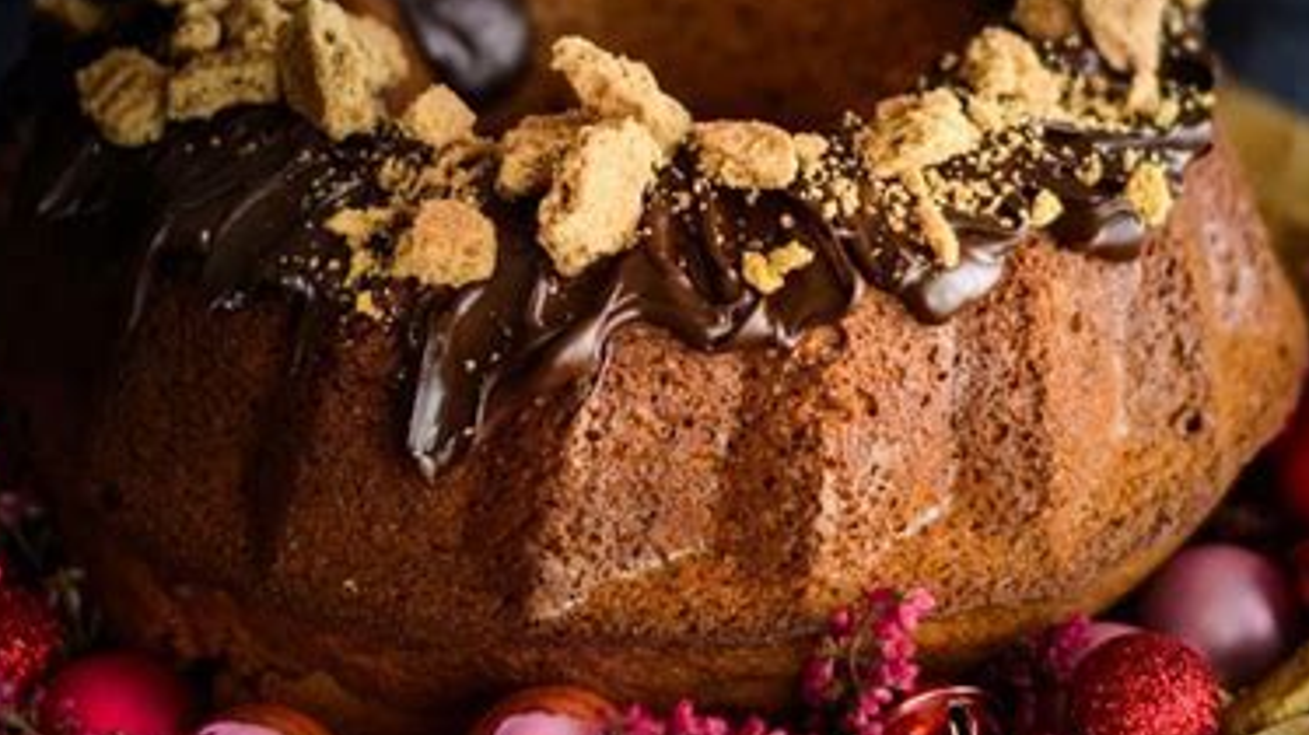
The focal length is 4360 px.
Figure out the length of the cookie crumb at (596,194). 0.027 metres
